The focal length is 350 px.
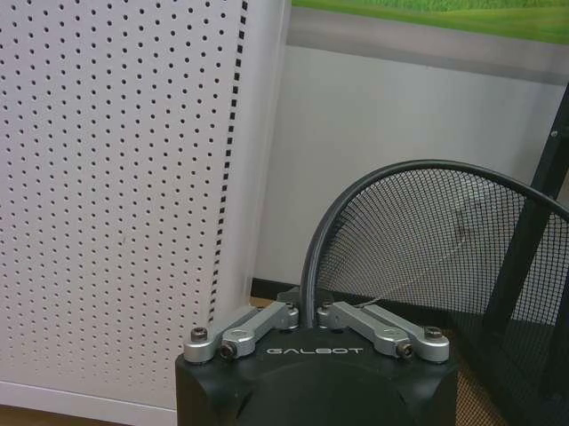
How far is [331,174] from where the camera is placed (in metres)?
0.911

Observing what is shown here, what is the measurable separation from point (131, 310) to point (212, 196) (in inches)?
7.68

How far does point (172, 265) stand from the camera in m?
0.437

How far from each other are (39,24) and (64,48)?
0.107 feet

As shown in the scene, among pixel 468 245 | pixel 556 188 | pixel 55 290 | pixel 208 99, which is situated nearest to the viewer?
pixel 208 99

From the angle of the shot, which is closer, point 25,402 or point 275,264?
point 25,402

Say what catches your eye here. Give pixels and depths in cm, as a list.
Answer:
- trash bin [427,240]: 93.7 cm

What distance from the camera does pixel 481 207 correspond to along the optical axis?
2.853 feet

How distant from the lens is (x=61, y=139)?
15.68 inches

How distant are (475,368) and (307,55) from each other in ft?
2.770

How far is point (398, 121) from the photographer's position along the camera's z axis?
0.861 m

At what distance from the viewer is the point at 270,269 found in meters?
1.003

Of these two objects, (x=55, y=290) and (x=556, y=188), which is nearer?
(x=55, y=290)

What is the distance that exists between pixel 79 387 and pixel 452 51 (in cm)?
99.0

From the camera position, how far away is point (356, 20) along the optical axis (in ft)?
2.645

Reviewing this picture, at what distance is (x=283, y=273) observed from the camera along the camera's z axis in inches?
39.50

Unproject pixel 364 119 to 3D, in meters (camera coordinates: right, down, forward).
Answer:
(0.198, -0.246, 0.866)

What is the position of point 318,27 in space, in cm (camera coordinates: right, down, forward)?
(8.1, -44.9, 81.6)
